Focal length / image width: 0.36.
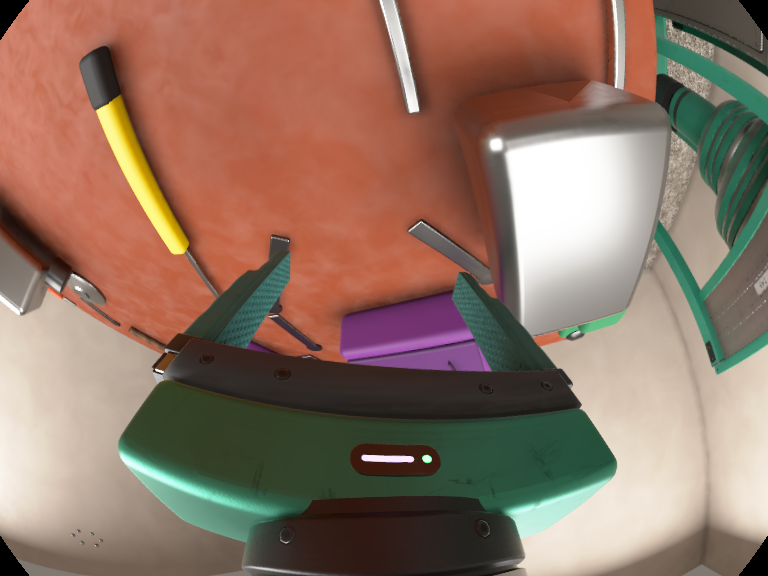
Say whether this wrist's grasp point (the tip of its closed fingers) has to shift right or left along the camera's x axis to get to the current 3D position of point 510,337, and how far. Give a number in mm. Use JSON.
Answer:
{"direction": "right", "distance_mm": 71}

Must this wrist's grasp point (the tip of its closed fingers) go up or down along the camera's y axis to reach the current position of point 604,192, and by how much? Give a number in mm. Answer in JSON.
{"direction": "up", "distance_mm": 46}

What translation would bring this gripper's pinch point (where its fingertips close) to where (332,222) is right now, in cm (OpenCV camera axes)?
(-4.8, -6.1, 7.8)

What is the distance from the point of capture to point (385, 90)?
169 mm

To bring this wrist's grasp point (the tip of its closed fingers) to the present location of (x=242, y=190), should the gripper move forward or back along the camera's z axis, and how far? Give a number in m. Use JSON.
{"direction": "forward", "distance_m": 0.033}

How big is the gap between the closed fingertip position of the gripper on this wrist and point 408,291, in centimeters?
20.1

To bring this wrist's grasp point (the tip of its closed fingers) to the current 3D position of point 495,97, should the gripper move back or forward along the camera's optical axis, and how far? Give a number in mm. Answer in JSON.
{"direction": "back", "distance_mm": 66}

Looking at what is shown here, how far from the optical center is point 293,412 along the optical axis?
0.187ft

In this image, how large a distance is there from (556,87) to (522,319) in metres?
0.18

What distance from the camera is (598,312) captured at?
0.19 m

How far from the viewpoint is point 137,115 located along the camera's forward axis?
145mm

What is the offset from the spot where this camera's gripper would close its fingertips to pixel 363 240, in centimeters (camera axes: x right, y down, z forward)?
(-1.6, -4.5, 10.3)

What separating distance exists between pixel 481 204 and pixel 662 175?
0.14 m

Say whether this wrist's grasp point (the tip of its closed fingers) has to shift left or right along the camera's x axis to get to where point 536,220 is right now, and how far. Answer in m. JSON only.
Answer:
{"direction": "right", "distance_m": 0.095}

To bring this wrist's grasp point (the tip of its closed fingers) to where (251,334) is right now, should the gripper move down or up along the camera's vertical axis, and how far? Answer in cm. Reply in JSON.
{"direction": "down", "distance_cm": 3.4}

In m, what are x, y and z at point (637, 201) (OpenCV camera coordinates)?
(0.159, -0.054, 0.115)

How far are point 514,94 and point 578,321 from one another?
193mm

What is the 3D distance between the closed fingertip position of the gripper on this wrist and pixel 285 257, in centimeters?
6.7

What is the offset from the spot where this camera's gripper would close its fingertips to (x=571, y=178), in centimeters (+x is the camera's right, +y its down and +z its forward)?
(10.8, -4.9, -9.2)

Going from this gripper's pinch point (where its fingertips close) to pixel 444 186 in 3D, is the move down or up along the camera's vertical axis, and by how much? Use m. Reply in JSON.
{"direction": "up", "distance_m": 0.088}
